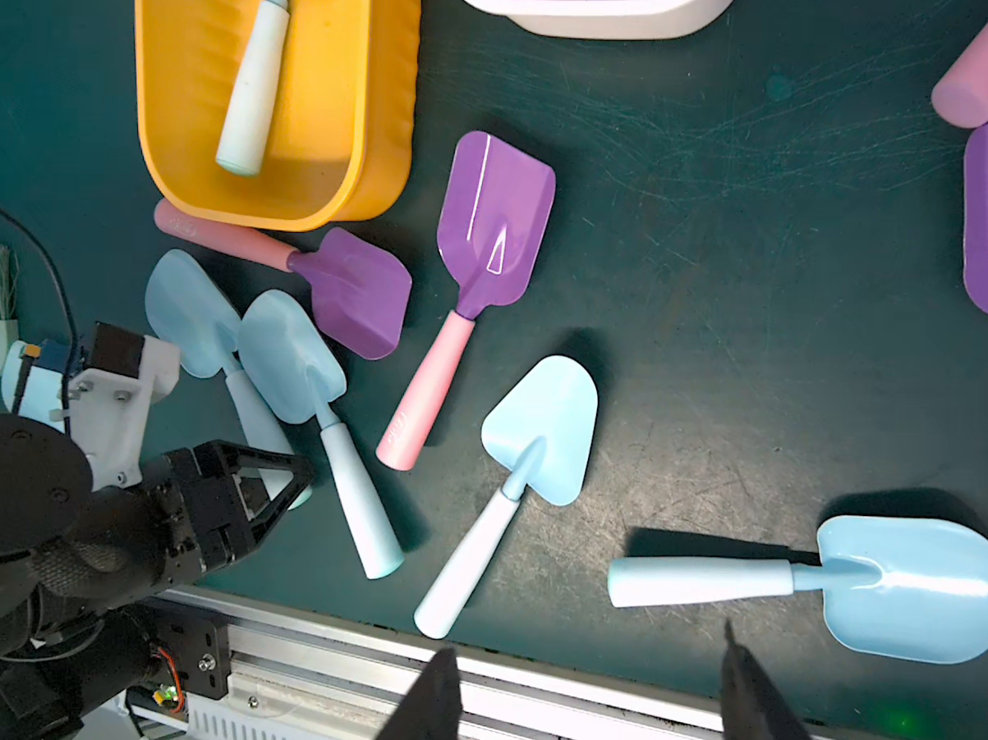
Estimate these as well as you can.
> In the picture, is the purple pink-handled plastic shovel at x=498, y=183 further left or further right than the light blue shovel at x=915, y=579?
Left
> Hey, if I want the gripper to line up with the purple pink-handled plastic shovel at x=498, y=183, should it head down or up in the picture?
Up
> Determine whether the light blue shovel at x=915, y=579 is down or up from the purple pink-handled plastic shovel at x=498, y=183 in the image.
Down
